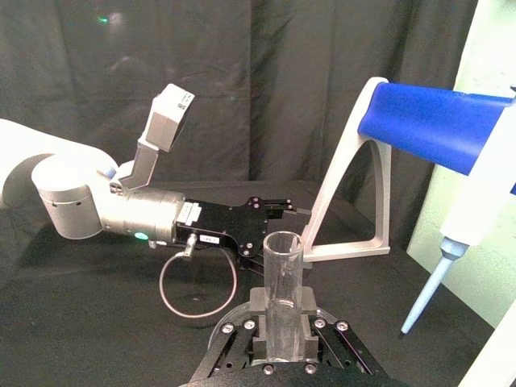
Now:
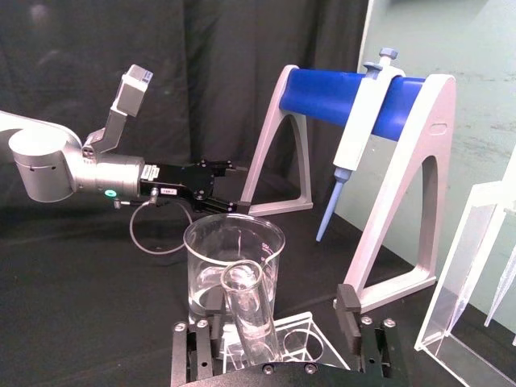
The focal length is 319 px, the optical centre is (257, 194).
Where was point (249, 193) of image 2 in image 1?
[312, 233]
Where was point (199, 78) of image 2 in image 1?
[264, 87]
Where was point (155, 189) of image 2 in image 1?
[193, 235]
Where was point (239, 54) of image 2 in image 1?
[312, 60]
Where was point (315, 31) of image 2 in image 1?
[406, 32]
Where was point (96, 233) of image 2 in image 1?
[131, 268]
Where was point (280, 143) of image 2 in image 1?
[352, 162]
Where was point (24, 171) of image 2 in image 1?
[47, 205]
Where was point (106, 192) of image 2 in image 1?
[136, 234]
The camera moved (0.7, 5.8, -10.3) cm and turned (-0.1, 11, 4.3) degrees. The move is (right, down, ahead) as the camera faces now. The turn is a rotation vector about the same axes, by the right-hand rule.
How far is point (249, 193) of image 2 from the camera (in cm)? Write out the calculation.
In image 1: (312, 233)
Lens distortion: small
Corrected for the turn = (312, 233) rotated by (0.1, -11, -4.3) degrees = (253, 230)
Shift in y = 230 - 193 = 37 px
Pixels from centre = 230 - 194 = 36 px
Depth = (focal length · move down - pixels from centre · move ahead) / shift = (319 · 5.8 - 36 · (-10.3)) / 37 = (1850.2 - (-370.8)) / 37 = 2221 / 37 = 60.0 cm
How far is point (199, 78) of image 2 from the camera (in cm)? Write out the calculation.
In image 1: (264, 87)
Lens distortion: small
Corrected for the turn = (264, 87) rotated by (0.1, -11, -4.3) degrees = (194, 87)
Shift in y = 87 - 78 = 9 px, too small to triangulate
Estimated depth ≈ 82.3 cm
